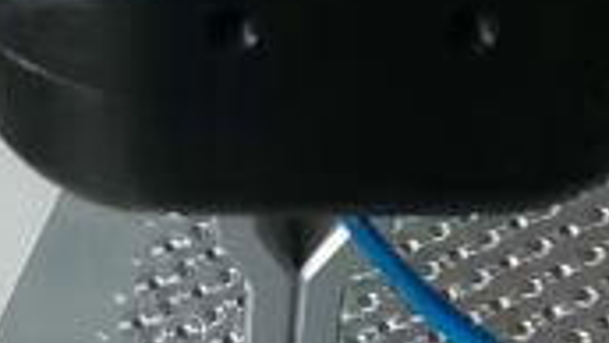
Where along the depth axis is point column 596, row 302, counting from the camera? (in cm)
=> 42.3
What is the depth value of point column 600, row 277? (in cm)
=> 43.0
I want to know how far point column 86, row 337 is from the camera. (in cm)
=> 43.5
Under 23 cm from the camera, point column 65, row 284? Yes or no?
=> no
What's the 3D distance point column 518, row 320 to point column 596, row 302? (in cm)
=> 3.0
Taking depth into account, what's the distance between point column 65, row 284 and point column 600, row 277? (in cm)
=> 21.9
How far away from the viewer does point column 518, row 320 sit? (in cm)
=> 42.1
